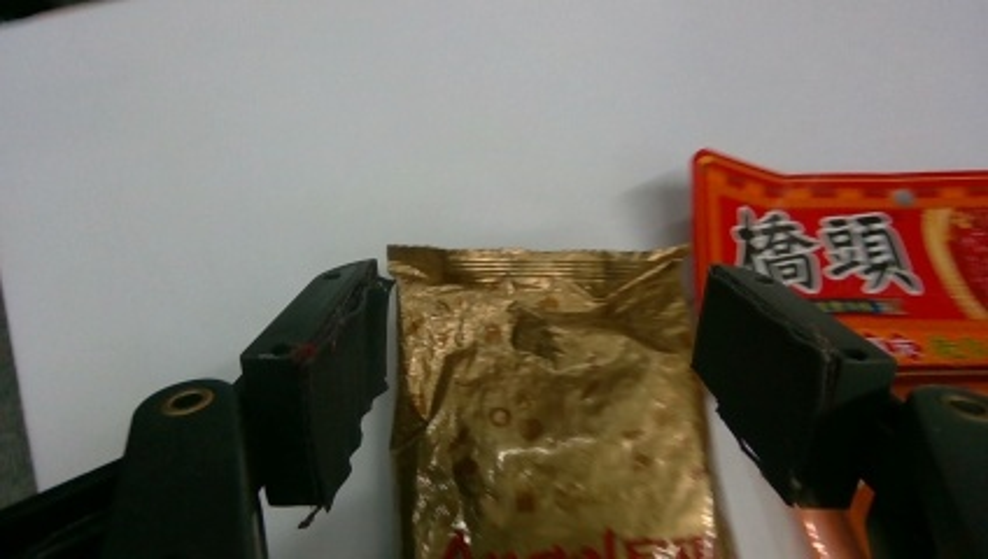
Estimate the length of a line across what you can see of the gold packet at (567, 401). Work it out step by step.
Real size ≈ 8.1 cm
Endpoints: (399, 401), (700, 401)
Size in pixels = 700 − 399 = 301 px
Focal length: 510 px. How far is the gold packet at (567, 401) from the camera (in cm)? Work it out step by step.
Depth = focal length × real size ÷ size in pixels = 510 × 8.1 ÷ 301 = 13.7 cm
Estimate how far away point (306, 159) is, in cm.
19.7
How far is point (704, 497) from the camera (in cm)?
12.8
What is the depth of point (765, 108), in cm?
23.1
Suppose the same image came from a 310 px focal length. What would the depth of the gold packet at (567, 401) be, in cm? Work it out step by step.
Depth = focal length × real size ÷ size in pixels = 310 × 8.1 ÷ 301 = 8.3 cm
